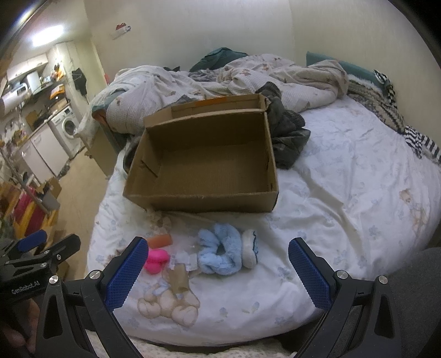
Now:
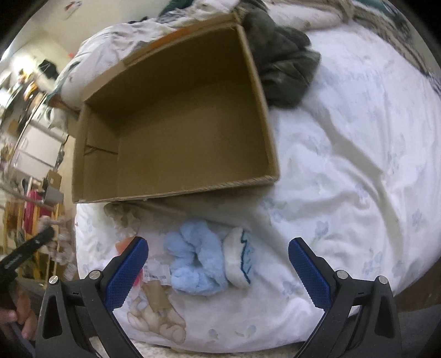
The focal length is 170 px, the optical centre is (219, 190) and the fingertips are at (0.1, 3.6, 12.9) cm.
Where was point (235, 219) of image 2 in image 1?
[247, 226]
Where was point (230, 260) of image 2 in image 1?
[246, 244]
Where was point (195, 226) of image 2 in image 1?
[222, 225]
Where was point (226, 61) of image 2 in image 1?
[252, 131]
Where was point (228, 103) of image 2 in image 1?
[247, 159]
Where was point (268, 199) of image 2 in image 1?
[268, 215]
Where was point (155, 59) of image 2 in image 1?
[202, 119]
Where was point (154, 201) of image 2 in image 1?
[188, 212]
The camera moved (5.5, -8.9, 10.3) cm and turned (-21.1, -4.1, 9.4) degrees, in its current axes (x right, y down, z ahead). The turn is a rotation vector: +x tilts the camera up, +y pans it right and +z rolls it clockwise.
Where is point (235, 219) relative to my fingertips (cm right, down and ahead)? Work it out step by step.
Same point in image 1: (247, 226)
Lens distortion: small
Corrected for the turn = (247, 226) rotated by (21.1, 4.1, -9.4) degrees = (260, 157)
Disparity in y = 157 - 219 = -62 px
Pixels from centre = 157 - 190 = -33 px
Depth = (focal length * move down - pixels from centre * move ahead) / disparity = (170 * (-8.9) - (-33) * 10.3) / (-62) = (-1513 - (-339.9)) / (-62) = -1173.1 / (-62) = 18.9 cm
Right of the camera = (x - centre x) * depth / focal length = (235 - 219) * 18.9 / 170 = 1.8 cm
Down from the camera = (y - centre y) * depth / focal length = (219 - 190) * 18.9 / 170 = 3.2 cm
Offset = (right, down, depth) - fingertips = (1.8, 3.2, 18.9) - (0.1, 3.6, 12.9) = (1.7, -0.4, 6.0) cm
Between the fingers? no
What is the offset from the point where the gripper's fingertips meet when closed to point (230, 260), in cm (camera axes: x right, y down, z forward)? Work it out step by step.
Same point in image 1: (246, 244)
Lens distortion: small
Corrected for the turn = (246, 244) rotated by (21.1, 4.1, -9.4) degrees = (261, 174)
Disparity in y = 174 - 260 = -86 px
Pixels from centre = 174 - 190 = -16 px
Depth = (focal length * move down - pixels from centre * move ahead) / disparity = (170 * (-8.9) - (-16) * 10.3) / (-86) = (-1513 - (-164.8)) / (-86) = -1348.2 / (-86) = 15.7 cm
Right of the camera ~ 1.1 cm
Down from the camera ~ 6.8 cm
Offset = (right, down, depth) - fingertips = (1.1, 6.8, 15.7) - (0.1, 3.6, 12.9) = (1.0, 3.2, 2.8) cm
Between the fingers? no
